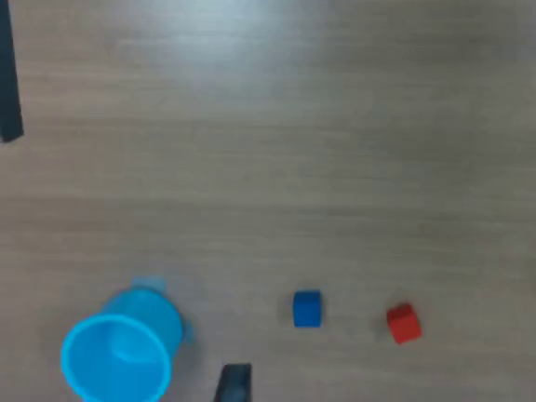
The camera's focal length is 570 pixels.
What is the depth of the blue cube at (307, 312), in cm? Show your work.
Real size ≈ 3.4 cm
Edge pixels: (307, 290), (307, 327)
Apparent size = 327 - 290 = 37 px
Depth = focal length · real size / apparent size = 570 · 3.4 / 37 = 52.4 cm
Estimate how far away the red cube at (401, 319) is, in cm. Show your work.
Real size ≈ 3.2 cm
Edge pixels: (397, 307), (410, 340)
Apparent size = √((410 - 397)² + (340 - 307)²) = 35 px
Depth = focal length · real size / apparent size = 570 · 3.2 / 35 = 52.1 cm
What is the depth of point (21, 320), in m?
0.59
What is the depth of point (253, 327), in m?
0.57
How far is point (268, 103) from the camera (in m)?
0.51
